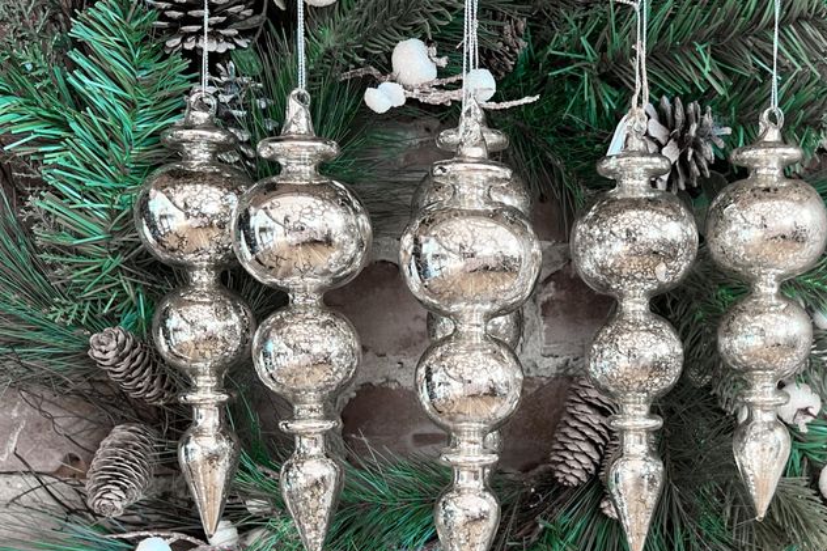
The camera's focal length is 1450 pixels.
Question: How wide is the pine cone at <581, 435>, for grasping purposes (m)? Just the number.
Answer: 0.026

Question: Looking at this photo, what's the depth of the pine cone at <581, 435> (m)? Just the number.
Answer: 0.683

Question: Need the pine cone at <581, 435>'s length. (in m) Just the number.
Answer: 0.050

